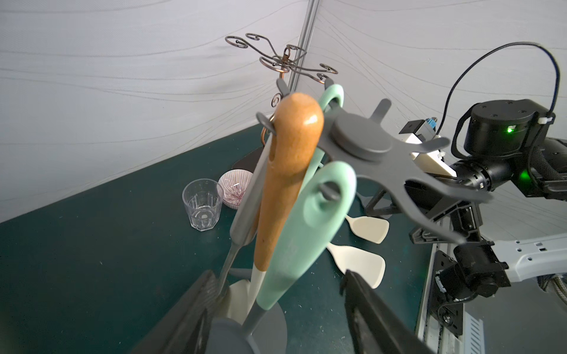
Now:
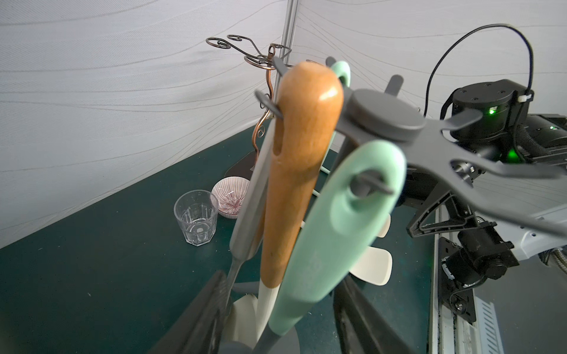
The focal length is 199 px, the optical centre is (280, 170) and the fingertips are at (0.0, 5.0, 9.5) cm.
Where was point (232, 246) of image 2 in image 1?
[232, 232]
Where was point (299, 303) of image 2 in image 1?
[280, 279]
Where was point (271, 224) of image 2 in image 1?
[264, 216]
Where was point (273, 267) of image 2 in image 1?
[264, 251]
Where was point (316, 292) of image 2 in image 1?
[293, 271]
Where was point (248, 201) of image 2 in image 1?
[249, 194]
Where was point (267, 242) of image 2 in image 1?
[260, 231]
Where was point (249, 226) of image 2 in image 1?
[248, 216]
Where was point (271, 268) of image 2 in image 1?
[262, 252]
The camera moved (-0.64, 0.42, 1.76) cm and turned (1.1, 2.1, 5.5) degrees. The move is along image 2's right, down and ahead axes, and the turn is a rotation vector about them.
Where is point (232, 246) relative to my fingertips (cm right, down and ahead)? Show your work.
Same point in image 1: (232, 232)
Lens distortion: small
Without the rotation = (232, 232) rotated by (-1.1, -2.1, -5.5) degrees = (230, 242)
Shift in y = 242 − 246 = -4 px, too small to triangulate
Depth ≈ 13.9 cm
Right of the camera ≈ -3.3 cm
Down from the camera ≈ 5.0 cm
Offset = (right, down, depth) − fingertips = (-3.3, 5.0, 13.9) − (0.0, 5.0, 9.5) = (-3.3, 0.0, 4.4) cm
Is that point where the fingertips would close? no
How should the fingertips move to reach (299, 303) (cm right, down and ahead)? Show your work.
Same point in image 1: (280, 279)
Lens distortion: small, but non-square pixels can throw off triangulation
Depth ≈ 8.2 cm
Right of the camera ≈ 0.8 cm
Down from the camera ≈ 5.2 cm
Offset = (right, down, depth) − fingertips = (0.8, 5.2, 8.2) − (0.0, 5.0, 9.5) = (0.8, 0.2, -1.3) cm
Is that point where the fingertips would close? yes
